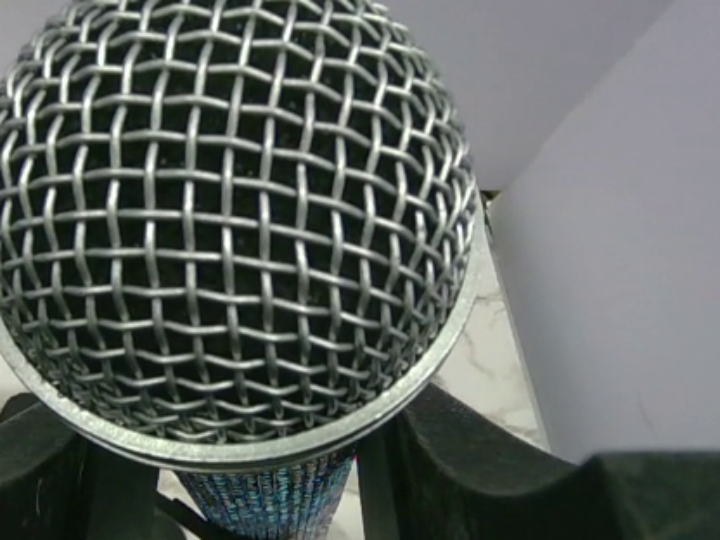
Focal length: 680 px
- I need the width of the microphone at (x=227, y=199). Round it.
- ~6 centimeters
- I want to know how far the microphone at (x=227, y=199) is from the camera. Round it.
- ~7 centimeters
